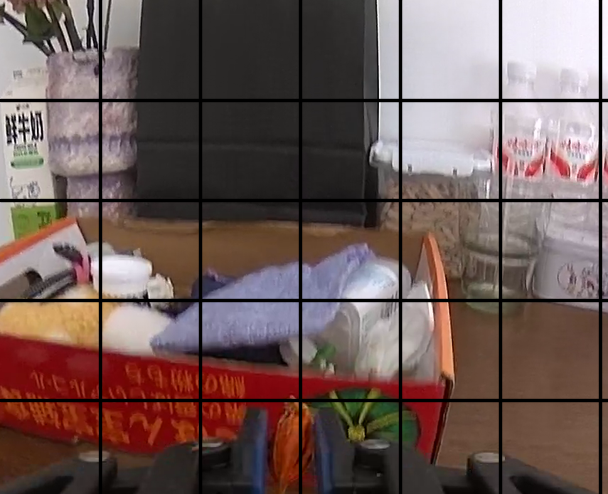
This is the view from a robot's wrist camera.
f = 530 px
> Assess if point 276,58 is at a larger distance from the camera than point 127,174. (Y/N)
N
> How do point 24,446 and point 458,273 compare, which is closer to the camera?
point 24,446
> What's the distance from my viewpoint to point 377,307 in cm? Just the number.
32.4
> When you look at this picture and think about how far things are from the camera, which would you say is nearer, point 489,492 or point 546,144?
point 489,492
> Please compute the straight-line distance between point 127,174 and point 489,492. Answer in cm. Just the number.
59.4
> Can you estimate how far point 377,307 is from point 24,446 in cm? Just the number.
22.9
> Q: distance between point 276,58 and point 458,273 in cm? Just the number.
27.9
